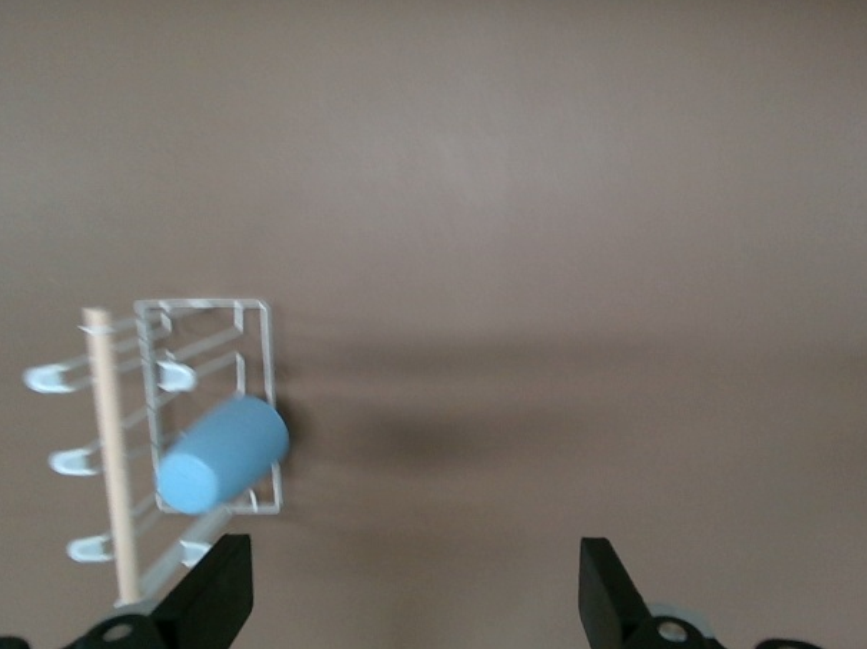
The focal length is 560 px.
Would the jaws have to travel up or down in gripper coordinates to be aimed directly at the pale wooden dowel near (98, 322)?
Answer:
up
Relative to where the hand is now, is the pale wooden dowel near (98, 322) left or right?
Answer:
left
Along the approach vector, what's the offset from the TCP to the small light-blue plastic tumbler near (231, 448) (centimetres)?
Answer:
roughly 29.2 cm
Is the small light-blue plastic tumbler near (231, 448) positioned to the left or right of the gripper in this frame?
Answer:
left
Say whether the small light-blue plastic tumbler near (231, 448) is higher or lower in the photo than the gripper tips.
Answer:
higher
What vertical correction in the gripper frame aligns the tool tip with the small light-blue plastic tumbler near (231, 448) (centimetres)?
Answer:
5.7 cm down
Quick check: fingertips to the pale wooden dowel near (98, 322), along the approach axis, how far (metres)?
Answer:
roughly 0.228 m
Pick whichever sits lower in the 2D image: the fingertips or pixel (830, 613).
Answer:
pixel (830, 613)
